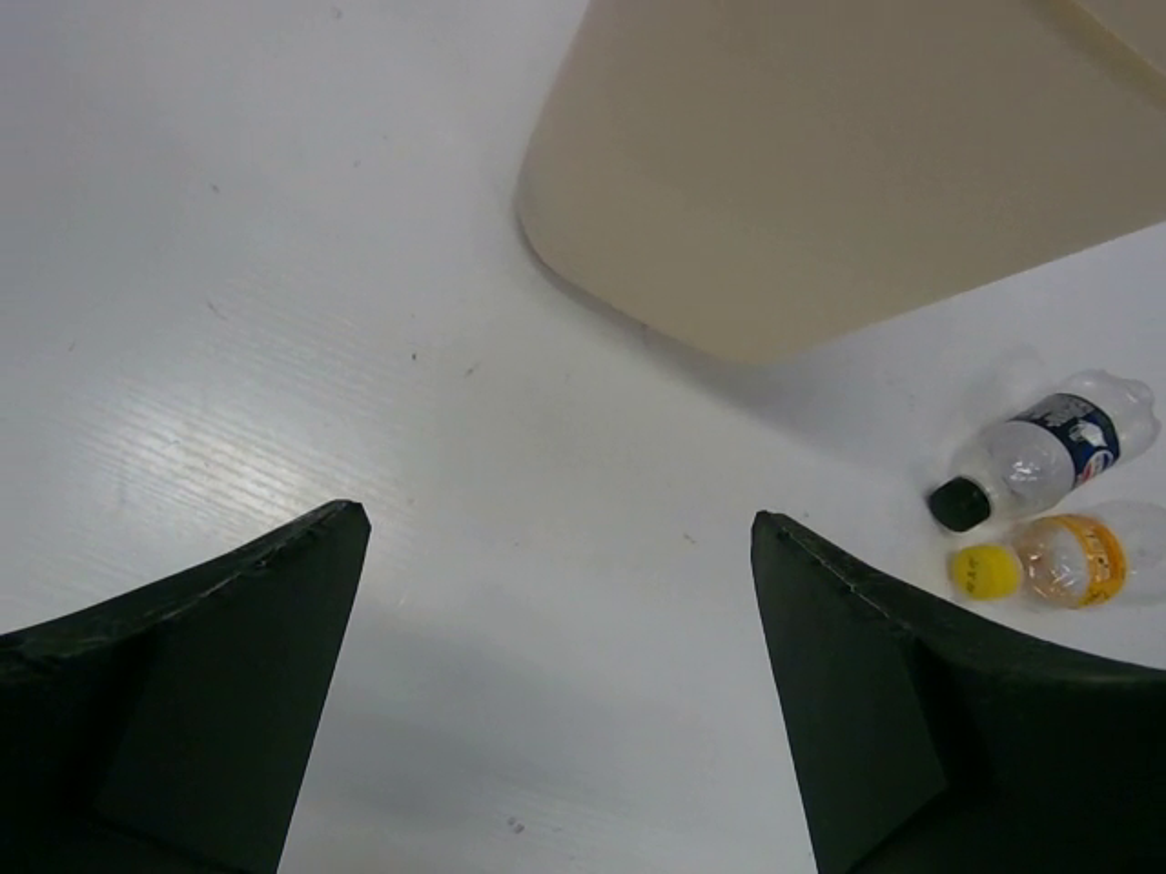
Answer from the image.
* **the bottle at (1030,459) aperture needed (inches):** 2
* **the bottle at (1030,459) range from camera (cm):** 41
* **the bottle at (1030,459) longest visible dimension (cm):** 16
